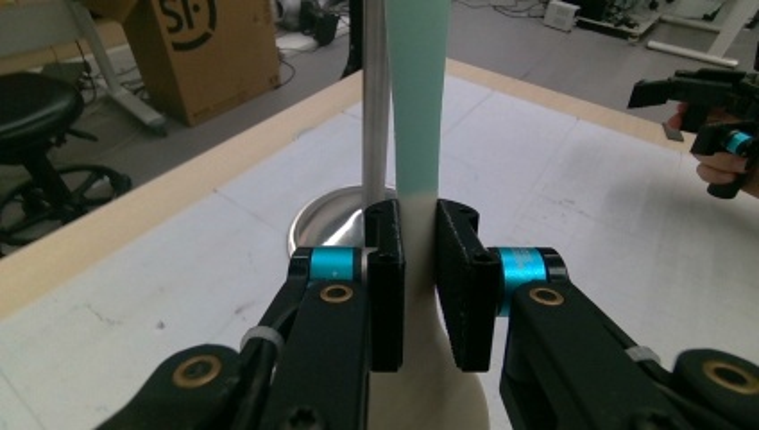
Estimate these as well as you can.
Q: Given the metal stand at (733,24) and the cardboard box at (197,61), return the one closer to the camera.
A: the cardboard box
